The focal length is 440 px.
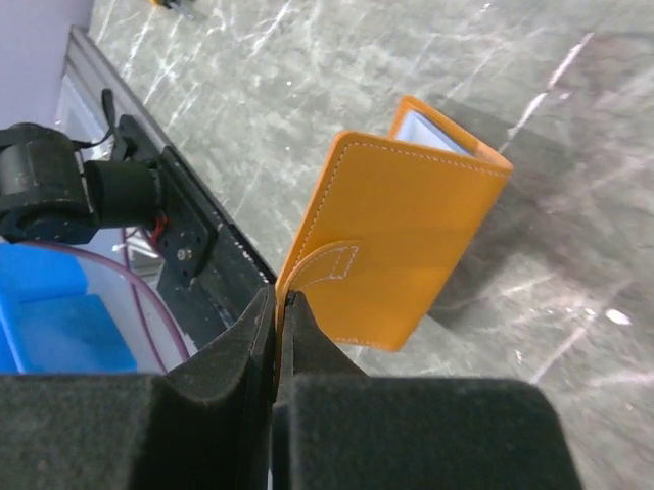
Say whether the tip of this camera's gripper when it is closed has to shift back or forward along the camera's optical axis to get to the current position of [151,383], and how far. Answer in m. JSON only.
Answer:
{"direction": "back", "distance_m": 0.116}

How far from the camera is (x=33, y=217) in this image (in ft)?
1.037

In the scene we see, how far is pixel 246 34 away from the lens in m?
0.330

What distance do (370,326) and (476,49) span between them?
14.4 centimetres

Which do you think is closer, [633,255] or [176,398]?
[176,398]

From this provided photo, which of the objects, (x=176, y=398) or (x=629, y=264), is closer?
(x=176, y=398)

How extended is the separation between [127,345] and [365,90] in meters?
0.409

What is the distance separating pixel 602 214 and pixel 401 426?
197mm

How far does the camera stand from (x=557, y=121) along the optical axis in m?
0.201

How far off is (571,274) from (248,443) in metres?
0.186

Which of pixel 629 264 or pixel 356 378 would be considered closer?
pixel 356 378

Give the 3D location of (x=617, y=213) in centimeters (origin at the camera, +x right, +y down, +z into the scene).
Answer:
(12.0, -1.3, 18.9)

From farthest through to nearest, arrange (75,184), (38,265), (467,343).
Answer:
(38,265) → (75,184) → (467,343)

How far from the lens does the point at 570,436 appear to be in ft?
0.681

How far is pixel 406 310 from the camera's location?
20.2 cm

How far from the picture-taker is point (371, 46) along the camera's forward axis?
0.260m

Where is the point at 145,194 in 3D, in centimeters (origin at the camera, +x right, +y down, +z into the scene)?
(-16.4, -4.6, 39.1)

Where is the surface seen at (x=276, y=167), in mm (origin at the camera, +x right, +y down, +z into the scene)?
(-37, -56, 320)

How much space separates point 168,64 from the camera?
16.00 inches

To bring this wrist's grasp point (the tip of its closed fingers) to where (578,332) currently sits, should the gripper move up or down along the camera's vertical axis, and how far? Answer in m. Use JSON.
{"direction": "down", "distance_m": 0.021}

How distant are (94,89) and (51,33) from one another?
0.353ft

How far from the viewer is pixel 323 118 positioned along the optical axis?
288 millimetres

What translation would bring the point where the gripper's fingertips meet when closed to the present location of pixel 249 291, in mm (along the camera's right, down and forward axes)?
(-47, 19, 203)

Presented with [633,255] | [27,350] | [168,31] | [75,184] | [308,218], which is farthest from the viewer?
[27,350]

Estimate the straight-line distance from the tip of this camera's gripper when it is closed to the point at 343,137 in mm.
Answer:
57

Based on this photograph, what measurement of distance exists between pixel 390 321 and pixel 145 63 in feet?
1.249

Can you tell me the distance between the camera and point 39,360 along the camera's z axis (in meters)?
0.434
